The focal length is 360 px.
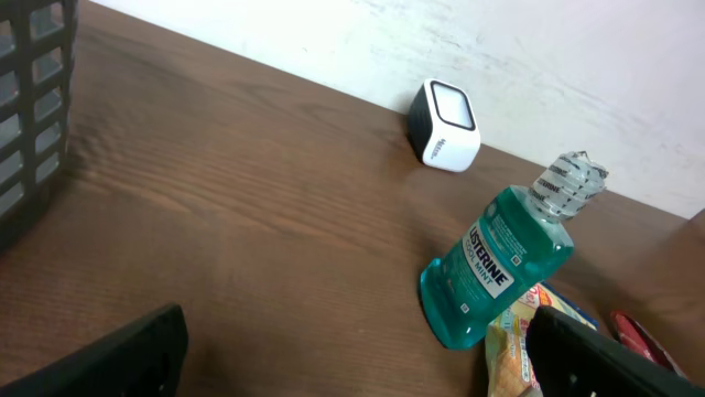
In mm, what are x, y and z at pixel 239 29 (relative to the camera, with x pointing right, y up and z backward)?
(-172, 253, -528)

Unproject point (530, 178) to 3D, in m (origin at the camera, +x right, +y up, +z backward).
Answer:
(0.325, 0.041, -0.661)

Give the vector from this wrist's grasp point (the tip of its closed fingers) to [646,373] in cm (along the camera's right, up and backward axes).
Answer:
(5.1, 0.4, 3.5)

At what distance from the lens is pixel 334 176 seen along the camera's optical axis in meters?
0.415

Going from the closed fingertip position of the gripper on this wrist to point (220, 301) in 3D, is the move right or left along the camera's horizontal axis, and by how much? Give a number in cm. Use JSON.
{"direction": "left", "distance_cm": 9.4}

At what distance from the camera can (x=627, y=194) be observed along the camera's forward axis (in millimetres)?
813

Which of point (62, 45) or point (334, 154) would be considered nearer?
point (62, 45)

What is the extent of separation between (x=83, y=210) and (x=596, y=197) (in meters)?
0.839

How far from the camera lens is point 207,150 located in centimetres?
36.2

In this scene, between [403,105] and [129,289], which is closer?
[129,289]

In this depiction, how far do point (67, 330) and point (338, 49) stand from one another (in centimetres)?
49.1

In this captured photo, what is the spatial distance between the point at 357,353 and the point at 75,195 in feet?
0.795

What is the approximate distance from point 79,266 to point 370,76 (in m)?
0.481

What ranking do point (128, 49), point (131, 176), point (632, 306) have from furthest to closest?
1. point (632, 306)
2. point (128, 49)
3. point (131, 176)

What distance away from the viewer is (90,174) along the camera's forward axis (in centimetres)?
28.5

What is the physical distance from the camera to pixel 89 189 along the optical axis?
275 millimetres

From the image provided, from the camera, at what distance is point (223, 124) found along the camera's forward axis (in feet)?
1.328

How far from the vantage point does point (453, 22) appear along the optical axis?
1.788 feet

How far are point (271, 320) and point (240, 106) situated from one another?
29.0 cm

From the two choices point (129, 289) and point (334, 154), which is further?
point (334, 154)

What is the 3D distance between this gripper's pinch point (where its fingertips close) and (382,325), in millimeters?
210

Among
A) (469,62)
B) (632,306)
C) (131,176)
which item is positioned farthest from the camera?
(469,62)

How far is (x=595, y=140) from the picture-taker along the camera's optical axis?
0.708 metres

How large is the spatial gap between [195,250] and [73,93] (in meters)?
0.220

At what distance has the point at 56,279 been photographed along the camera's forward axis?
220mm

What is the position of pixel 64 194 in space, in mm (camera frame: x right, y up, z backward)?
(-217, 4, -264)

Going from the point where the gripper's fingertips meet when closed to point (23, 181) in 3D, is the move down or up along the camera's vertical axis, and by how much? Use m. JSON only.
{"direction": "up", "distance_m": 0.044}
